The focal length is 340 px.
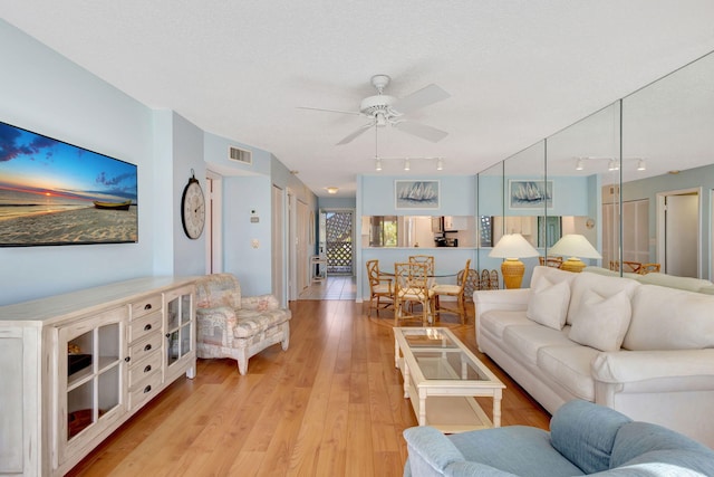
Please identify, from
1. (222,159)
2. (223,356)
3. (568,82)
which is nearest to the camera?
(568,82)

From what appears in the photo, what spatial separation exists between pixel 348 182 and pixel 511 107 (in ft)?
15.0

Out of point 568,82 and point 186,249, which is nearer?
point 568,82

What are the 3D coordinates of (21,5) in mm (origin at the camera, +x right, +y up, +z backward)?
(-1721, 1197, -1762)

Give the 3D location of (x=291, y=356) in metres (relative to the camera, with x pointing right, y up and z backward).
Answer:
(-0.68, -1.23, -3.56)

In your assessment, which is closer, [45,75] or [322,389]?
[45,75]

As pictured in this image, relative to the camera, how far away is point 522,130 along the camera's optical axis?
3.88 metres

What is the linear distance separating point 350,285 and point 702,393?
277 inches

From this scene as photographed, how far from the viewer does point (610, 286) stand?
2.58 metres

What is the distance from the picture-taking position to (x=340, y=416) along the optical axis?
2393 millimetres

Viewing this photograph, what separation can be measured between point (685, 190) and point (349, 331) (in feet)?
11.7

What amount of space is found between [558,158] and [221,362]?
4.32 metres

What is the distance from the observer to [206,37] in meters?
2.05

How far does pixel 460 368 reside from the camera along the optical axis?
7.58ft

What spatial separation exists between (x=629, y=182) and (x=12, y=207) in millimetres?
4411

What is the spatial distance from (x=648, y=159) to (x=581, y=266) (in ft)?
4.02

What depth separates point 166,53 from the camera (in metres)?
2.22

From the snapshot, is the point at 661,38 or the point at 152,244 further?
the point at 152,244

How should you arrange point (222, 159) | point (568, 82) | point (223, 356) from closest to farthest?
point (568, 82) → point (223, 356) → point (222, 159)

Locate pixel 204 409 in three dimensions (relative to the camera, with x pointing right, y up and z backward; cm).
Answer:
(-111, -124, -250)

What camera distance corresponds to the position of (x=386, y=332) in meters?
4.44

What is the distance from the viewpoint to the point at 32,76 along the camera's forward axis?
206 centimetres

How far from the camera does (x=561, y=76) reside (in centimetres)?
258
